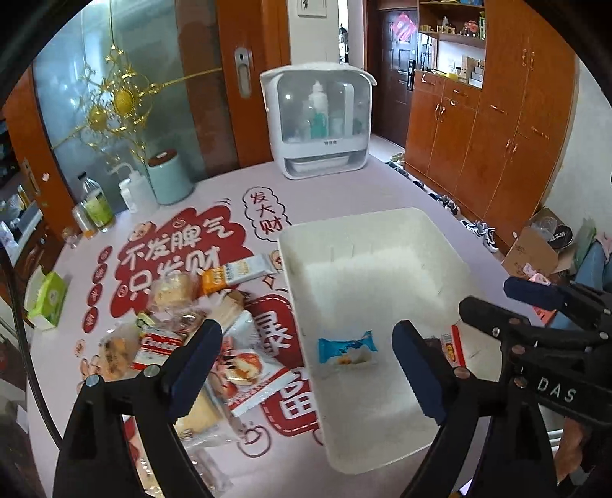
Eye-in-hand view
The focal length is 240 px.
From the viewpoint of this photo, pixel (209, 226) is 49.0cm away.
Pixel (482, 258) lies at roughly 39.0cm from the camera.
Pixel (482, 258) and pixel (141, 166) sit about 92.3cm from each other.
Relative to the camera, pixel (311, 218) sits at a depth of 48.8cm.
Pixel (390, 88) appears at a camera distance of 226.8cm.
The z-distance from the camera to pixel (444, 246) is 31.2cm.
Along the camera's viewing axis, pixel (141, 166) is 54.5cm out.
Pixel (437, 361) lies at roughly 7.5cm from the camera.
